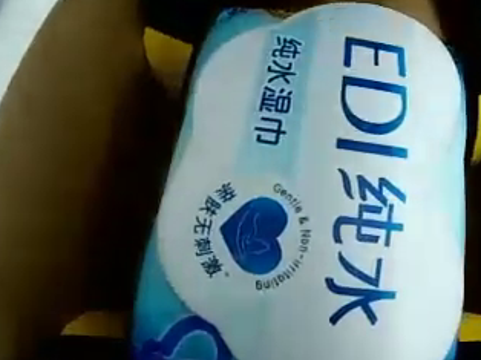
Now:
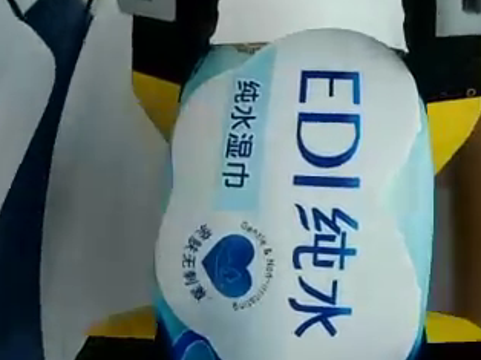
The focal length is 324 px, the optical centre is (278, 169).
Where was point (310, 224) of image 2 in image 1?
moved
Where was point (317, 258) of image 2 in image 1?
moved
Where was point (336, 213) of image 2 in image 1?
moved
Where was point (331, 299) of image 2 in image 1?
moved
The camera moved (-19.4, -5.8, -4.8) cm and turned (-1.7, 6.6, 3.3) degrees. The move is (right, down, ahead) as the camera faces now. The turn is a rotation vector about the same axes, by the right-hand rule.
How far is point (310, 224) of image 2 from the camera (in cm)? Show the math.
In image 1: it moved, so can't triangulate
Depth: about 7.6 cm
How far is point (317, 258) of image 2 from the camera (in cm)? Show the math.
In image 1: it moved, so can't triangulate
Depth: about 7.4 cm
